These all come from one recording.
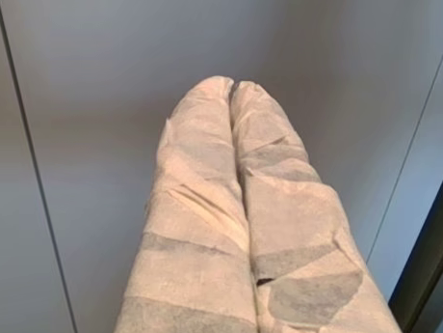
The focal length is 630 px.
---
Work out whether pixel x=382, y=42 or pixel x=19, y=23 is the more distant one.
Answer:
Pixel x=382, y=42, I'd say.
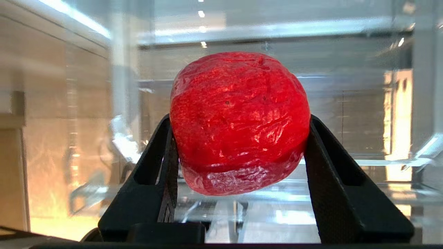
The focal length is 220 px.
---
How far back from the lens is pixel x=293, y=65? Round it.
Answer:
Roughly 40 centimeters from the viewpoint.
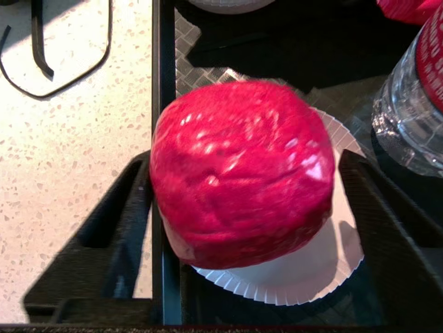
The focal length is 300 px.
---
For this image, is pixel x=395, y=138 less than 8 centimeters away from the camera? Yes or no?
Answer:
No.
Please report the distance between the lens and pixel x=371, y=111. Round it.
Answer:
19 centimeters from the camera.
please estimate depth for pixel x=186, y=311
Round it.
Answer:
Depth: 18 centimeters.
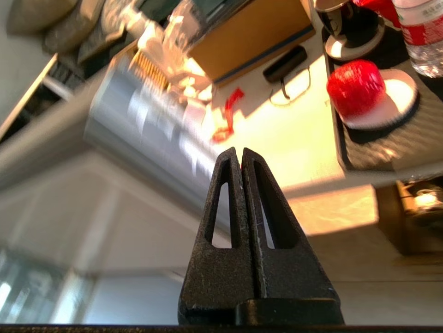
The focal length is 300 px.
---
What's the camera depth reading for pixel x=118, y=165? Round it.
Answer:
Around 28 centimeters.
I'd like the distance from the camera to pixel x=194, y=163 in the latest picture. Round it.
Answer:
Its depth is about 33 centimeters.
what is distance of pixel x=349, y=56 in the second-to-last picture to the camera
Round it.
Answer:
Estimated at 20 centimeters.
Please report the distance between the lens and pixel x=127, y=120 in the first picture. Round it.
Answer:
Pixel x=127, y=120 in the first picture sits about 68 centimeters away.
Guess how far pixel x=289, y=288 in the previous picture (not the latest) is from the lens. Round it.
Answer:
Looks like 17 centimeters.
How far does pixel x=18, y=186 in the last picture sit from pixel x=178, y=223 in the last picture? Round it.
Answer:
I get 21 centimeters.
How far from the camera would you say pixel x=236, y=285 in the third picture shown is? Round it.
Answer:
The camera is 17 centimeters from pixel x=236, y=285 in the third picture shown.
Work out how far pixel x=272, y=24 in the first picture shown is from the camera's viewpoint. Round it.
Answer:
Roughly 62 centimeters from the viewpoint.
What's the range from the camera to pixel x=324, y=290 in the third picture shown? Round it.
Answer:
Looks like 16 centimeters.
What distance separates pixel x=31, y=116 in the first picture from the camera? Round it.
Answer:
Estimated at 66 centimeters.
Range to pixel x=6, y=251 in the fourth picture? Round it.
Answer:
Approximately 70 centimeters.
